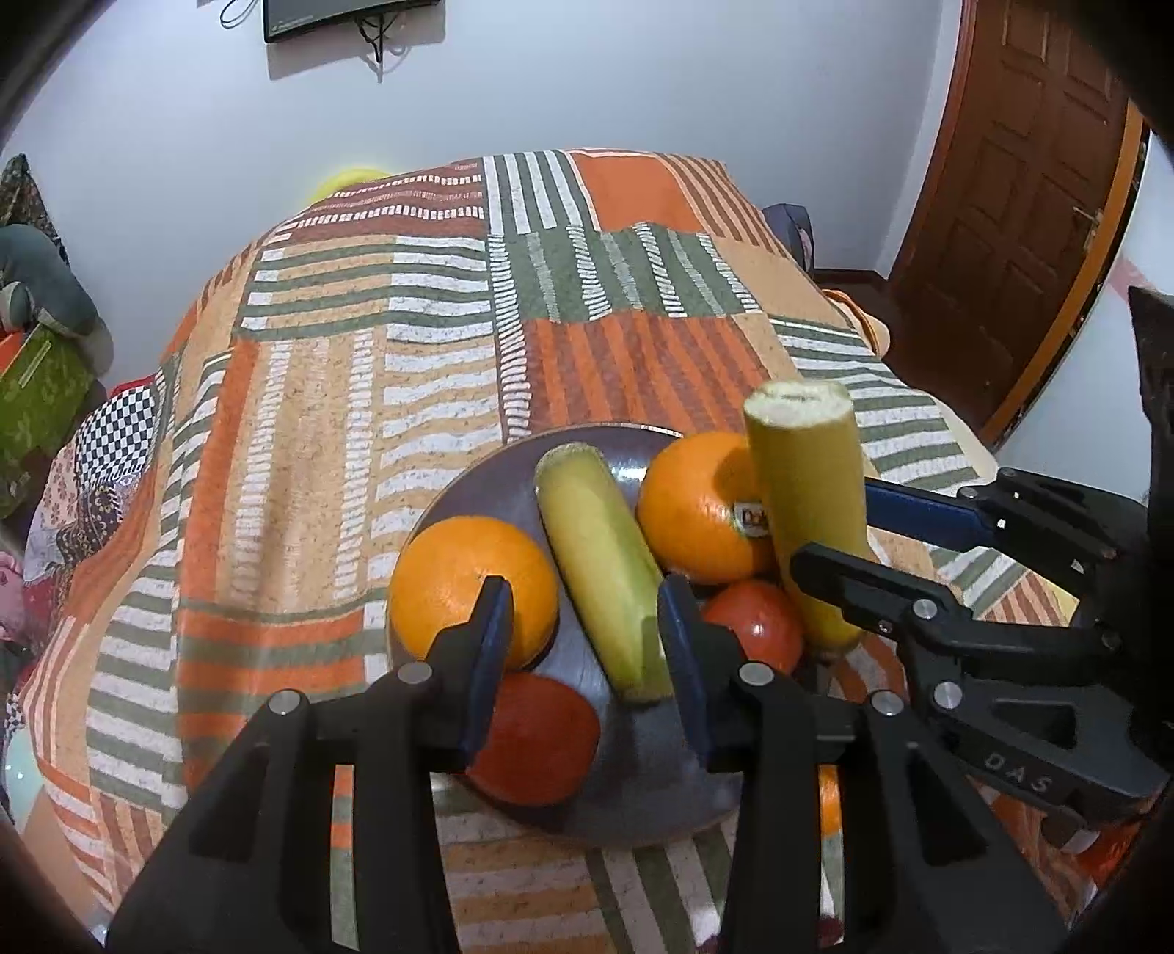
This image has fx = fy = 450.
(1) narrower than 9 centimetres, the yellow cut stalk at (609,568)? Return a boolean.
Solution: true
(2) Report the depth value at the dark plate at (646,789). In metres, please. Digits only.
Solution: 0.143
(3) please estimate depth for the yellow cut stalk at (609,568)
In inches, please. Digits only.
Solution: 6.6
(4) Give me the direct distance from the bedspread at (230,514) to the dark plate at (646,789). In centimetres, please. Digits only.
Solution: 23.4
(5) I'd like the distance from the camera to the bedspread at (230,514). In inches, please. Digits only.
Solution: 7.0
